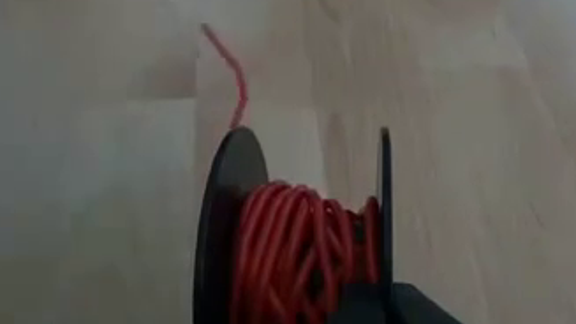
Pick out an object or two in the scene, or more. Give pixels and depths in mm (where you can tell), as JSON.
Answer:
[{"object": "red cord", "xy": [286, 272]}, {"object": "black spool", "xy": [222, 270], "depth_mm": 105}]

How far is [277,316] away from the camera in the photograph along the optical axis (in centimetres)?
10.0

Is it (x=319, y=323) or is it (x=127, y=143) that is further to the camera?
(x=127, y=143)

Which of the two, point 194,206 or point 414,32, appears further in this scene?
point 414,32

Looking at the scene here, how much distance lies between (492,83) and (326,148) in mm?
72

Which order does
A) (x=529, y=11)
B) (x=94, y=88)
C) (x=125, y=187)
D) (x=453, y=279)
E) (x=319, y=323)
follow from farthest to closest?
(x=529, y=11) → (x=94, y=88) → (x=125, y=187) → (x=453, y=279) → (x=319, y=323)

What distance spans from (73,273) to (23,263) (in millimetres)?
15

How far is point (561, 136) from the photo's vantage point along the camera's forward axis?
0.651ft

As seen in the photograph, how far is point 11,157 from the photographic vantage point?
194 millimetres

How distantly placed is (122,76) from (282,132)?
6.4cm

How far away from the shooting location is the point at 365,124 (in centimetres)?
20.2

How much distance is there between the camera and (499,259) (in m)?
0.168

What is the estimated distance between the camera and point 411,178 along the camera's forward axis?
0.187 meters

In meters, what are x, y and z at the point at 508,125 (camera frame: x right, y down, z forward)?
(0.079, -0.013, 0.202)

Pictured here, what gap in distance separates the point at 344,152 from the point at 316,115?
0.019m

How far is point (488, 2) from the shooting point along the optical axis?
24.6cm

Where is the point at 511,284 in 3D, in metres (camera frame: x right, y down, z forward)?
(0.066, 0.036, 0.163)

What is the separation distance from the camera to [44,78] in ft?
0.710
